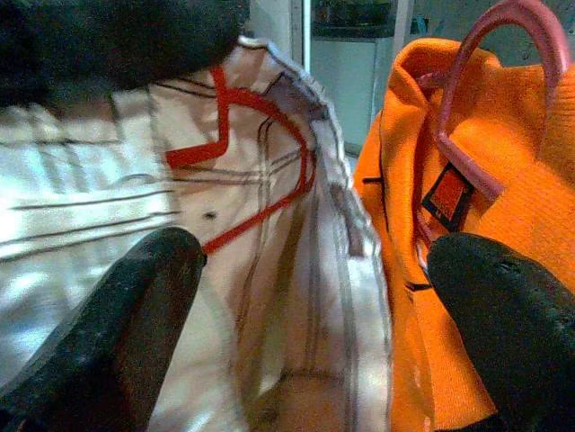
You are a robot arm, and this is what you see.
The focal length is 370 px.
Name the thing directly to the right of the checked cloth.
an orange garment
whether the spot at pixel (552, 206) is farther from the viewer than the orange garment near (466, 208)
no
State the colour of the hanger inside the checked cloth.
red
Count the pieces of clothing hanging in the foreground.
two
